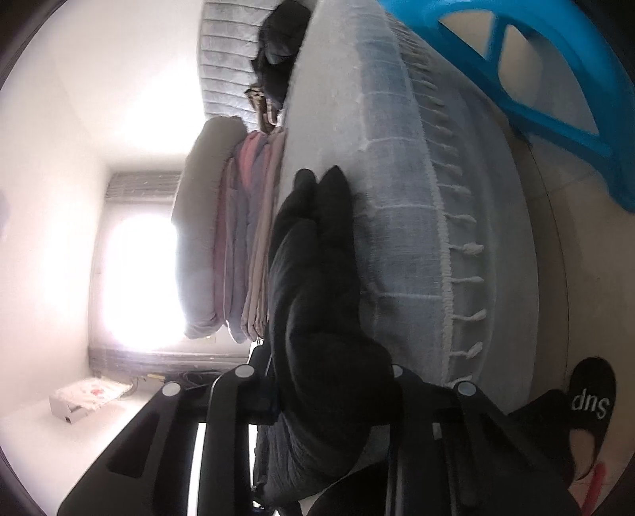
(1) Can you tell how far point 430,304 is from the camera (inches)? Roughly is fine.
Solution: 7 inches
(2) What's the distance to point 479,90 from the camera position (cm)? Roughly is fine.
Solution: 29 centimetres
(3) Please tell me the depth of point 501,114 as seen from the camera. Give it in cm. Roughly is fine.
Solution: 32 centimetres
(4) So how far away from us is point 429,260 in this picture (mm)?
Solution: 178 millimetres
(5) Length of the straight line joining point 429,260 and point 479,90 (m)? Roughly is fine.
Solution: 0.39 metres
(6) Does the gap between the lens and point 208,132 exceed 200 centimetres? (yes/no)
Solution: No
